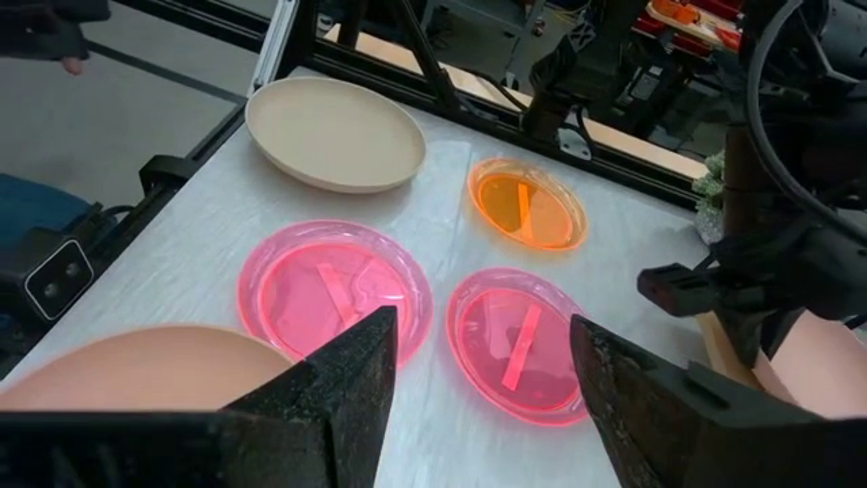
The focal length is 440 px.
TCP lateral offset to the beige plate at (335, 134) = 127 mm to the left.
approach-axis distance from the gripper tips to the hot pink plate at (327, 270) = 250 mm.
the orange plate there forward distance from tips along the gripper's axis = 428 mm.
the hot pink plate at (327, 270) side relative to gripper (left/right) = Left.
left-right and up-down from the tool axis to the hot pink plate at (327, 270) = 104 mm to the left, then 96 mm down.
